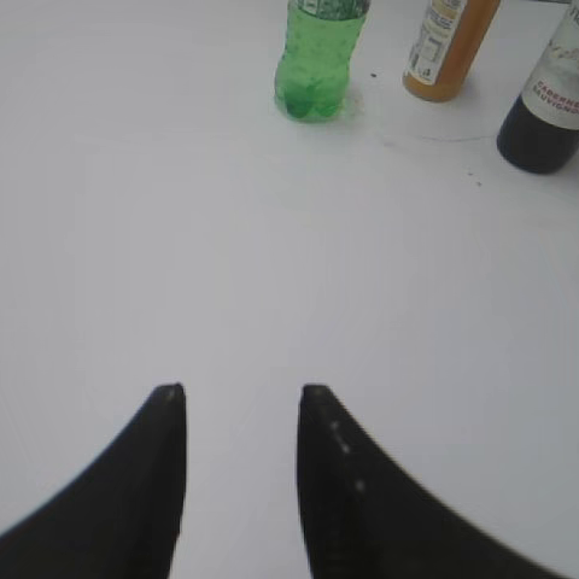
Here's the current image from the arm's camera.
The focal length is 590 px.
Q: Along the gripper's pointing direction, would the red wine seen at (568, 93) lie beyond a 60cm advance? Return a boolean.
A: false
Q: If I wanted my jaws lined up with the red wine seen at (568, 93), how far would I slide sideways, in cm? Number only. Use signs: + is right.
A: +21.4
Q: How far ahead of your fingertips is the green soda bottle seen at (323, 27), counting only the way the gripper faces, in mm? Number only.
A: 340
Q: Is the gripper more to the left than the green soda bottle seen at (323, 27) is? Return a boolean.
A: true
